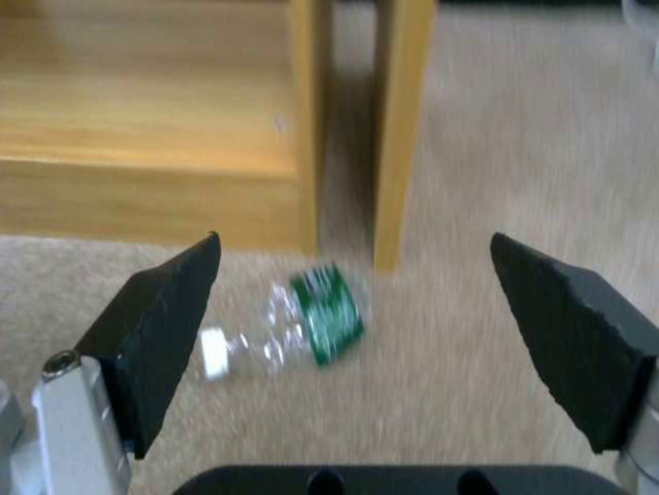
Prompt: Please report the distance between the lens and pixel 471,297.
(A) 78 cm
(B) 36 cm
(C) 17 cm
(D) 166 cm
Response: (B) 36 cm

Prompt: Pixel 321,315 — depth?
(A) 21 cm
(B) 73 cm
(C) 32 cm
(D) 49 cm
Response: (C) 32 cm

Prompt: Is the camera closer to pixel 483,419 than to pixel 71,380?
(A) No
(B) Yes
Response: (A) No

